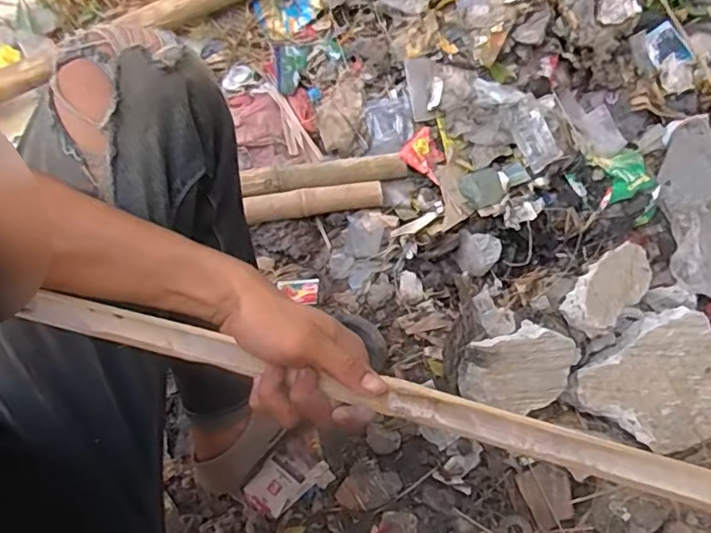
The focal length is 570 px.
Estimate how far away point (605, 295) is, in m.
0.817
